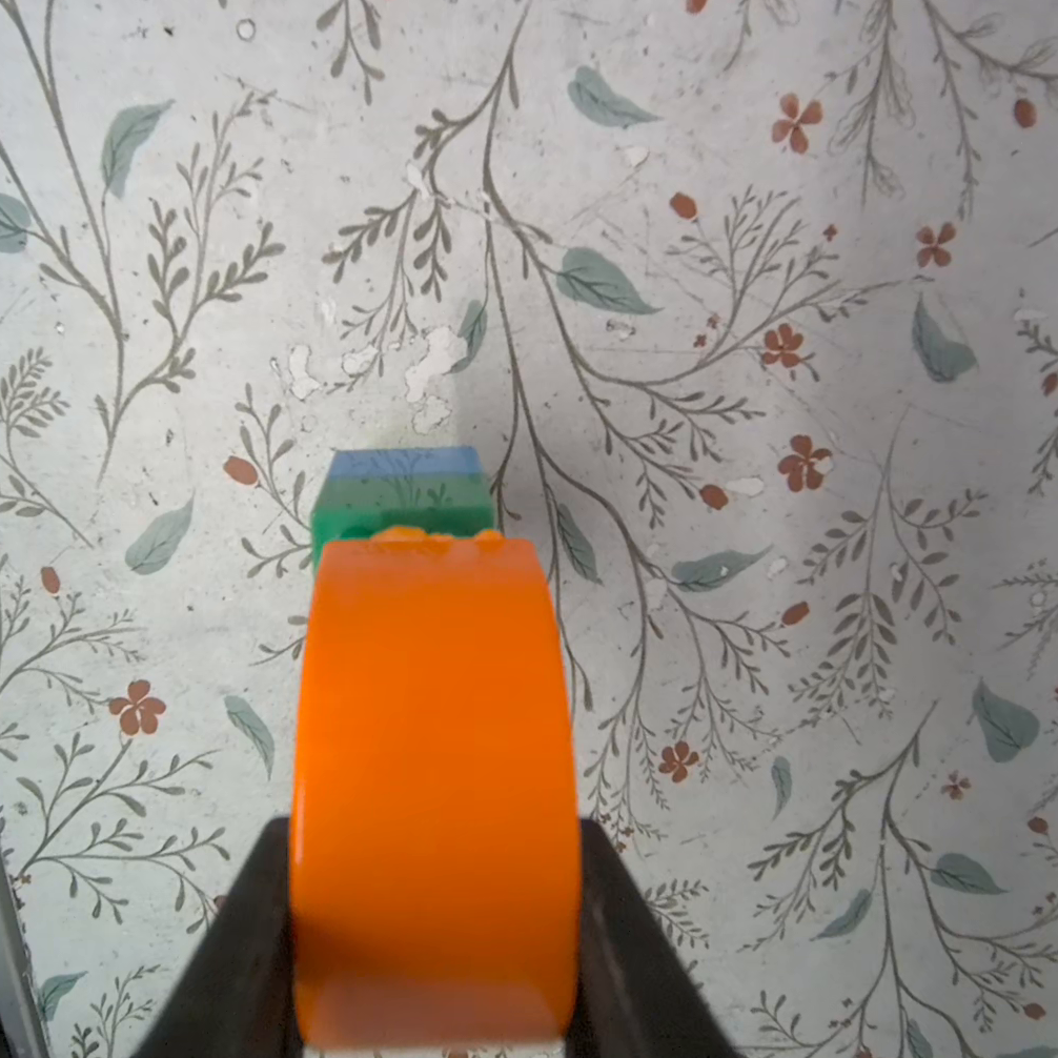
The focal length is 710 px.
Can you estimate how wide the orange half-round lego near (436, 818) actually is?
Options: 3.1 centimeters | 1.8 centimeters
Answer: 3.1 centimeters
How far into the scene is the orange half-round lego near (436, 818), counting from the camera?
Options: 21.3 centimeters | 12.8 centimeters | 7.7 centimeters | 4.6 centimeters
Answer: 7.7 centimeters
